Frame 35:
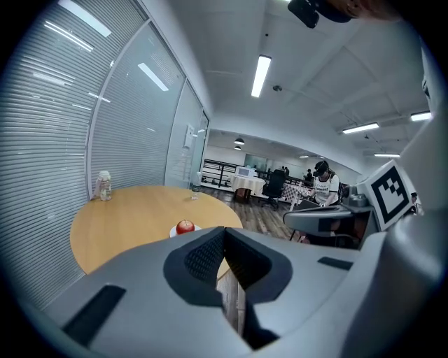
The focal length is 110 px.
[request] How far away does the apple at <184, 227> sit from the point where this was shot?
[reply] Approx. 0.39 m.
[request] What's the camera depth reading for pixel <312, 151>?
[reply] Approx. 3.26 m.
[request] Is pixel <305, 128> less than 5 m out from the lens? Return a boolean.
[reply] True
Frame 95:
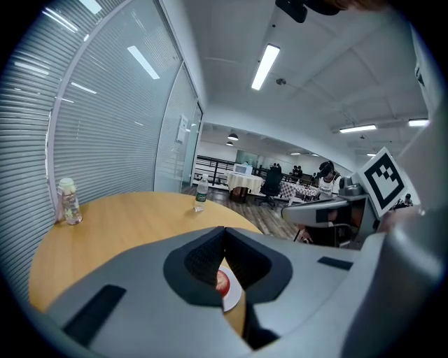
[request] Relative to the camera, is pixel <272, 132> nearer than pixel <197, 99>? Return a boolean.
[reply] False
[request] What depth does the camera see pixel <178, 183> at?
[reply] Approx. 2.19 m.
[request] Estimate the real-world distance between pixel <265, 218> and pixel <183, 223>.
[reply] Approx. 2.16 m.
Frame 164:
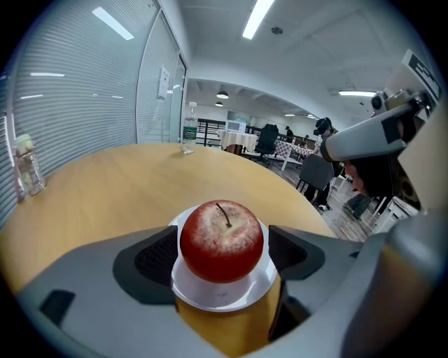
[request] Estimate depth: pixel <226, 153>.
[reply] Approx. 0.59 m.
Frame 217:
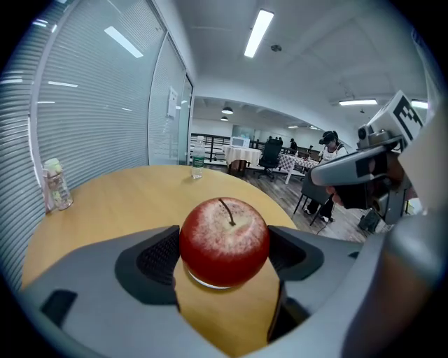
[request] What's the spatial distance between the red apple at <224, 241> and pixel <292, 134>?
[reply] Approx. 6.17 m.
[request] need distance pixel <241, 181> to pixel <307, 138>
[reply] Approx. 6.37 m.
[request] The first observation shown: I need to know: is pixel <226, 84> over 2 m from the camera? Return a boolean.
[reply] True
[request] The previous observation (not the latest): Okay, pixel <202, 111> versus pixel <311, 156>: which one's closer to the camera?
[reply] Pixel <311, 156>.
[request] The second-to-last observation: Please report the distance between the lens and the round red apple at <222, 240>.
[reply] Approx. 0.06 m.
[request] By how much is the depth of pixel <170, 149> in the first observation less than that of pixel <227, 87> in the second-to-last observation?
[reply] 1.97 m.
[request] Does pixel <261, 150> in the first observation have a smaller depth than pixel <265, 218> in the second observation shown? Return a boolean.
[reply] False
